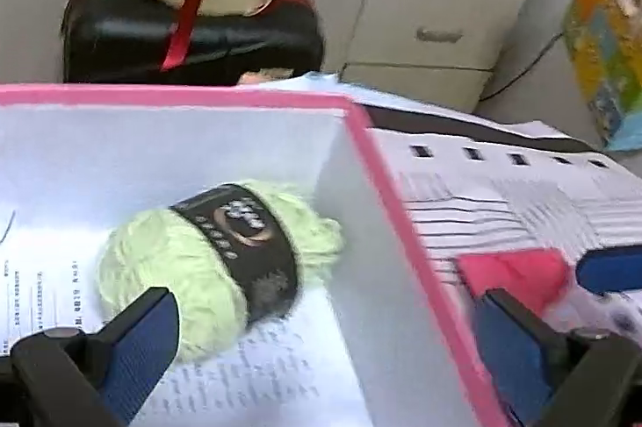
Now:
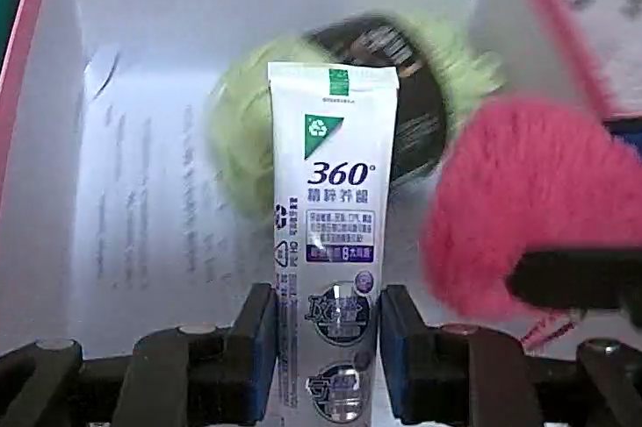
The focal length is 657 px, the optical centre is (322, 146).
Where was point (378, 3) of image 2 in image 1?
[237, 177]
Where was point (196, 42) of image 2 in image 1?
[81, 205]
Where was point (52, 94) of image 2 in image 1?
out of view
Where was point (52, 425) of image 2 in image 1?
on the gripper
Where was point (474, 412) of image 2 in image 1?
on the gripper
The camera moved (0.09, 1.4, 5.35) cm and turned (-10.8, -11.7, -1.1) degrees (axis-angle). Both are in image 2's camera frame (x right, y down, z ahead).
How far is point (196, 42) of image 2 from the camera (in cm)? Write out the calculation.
Same point in image 1: (81, 205)
Lens distortion: too large to triangulate
Depth ~ 31.3 cm
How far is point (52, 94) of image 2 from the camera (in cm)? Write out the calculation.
Same point in image 1: out of view, so can't triangulate
Depth ~ 25.0 cm
